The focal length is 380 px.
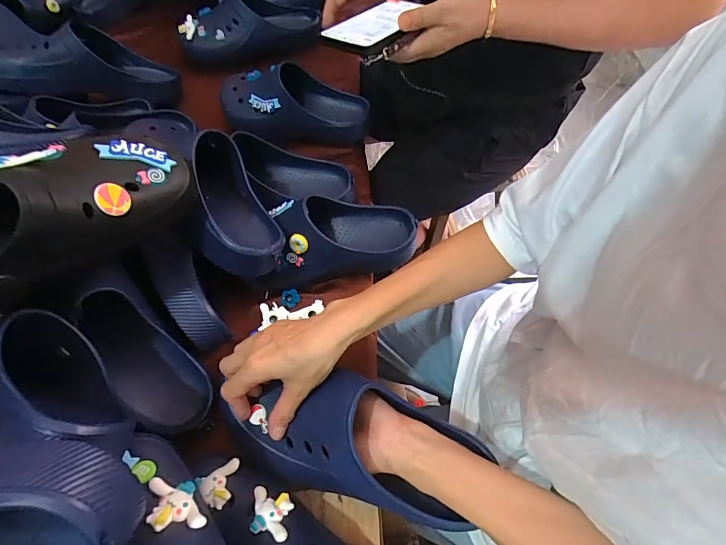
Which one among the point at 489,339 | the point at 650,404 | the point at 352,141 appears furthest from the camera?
the point at 352,141

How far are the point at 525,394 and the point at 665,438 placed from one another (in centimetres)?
16.6

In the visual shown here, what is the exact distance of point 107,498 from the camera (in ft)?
0.73

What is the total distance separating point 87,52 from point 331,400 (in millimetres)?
720

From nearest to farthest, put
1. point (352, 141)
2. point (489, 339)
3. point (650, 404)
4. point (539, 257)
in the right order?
point (650, 404) → point (539, 257) → point (489, 339) → point (352, 141)

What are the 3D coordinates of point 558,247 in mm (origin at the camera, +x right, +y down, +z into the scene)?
(171, -22, 332)

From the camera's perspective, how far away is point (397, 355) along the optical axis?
0.62 m

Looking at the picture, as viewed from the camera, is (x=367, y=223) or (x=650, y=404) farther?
(x=367, y=223)

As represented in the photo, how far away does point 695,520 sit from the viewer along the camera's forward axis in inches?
7.57

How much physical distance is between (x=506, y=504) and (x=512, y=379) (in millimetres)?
167

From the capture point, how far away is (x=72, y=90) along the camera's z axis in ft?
2.21

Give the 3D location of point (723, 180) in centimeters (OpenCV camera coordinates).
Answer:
(19.7, -5.0, 20.8)

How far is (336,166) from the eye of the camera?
585 mm

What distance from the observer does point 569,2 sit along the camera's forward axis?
1.421 ft

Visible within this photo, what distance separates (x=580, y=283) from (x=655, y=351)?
0.369 feet

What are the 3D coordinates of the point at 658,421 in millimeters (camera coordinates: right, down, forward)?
(163, 82, 209)

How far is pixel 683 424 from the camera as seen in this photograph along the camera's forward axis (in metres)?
0.20

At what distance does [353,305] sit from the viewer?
1.172 ft

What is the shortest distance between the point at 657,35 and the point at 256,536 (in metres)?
0.67

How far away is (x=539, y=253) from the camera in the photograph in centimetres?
36.9

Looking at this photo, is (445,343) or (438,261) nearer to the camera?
(438,261)

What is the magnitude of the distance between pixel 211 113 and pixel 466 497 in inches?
31.28
